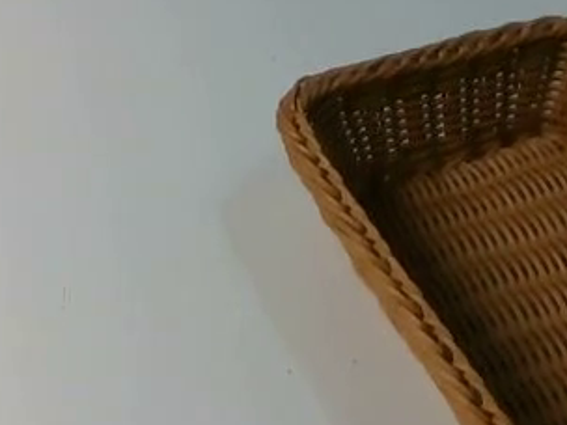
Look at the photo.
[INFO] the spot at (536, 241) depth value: 56 centimetres
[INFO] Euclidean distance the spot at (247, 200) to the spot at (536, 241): 15 centimetres
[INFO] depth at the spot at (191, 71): 68 centimetres
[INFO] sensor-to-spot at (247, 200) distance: 60 centimetres
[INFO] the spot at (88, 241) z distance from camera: 57 centimetres
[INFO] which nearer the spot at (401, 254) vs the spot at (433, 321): the spot at (433, 321)
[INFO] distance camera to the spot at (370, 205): 58 centimetres
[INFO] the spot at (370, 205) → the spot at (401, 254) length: 4 centimetres
